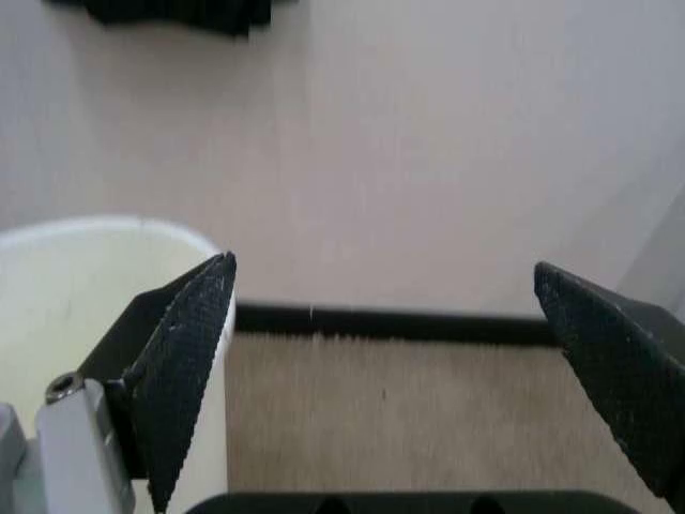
<question>The spot at (490, 354) vs the spot at (521, 118), which is nearer the lens?</question>
<answer>the spot at (521, 118)</answer>
<question>Say whether the spot at (651, 251) is located less than 30 centimetres from the camera that shot this. Yes or no?</question>
<answer>no</answer>
<question>The spot at (595, 374) is how far from the camera?</question>
<answer>9.2 centimetres</answer>
<question>Distance of the spot at (338, 388) from the lens?</question>
<answer>58.4 centimetres</answer>
<question>Assess if the spot at (579, 44) is at a larger distance from the camera than the spot at (437, 287). Yes or no?</question>
<answer>no</answer>
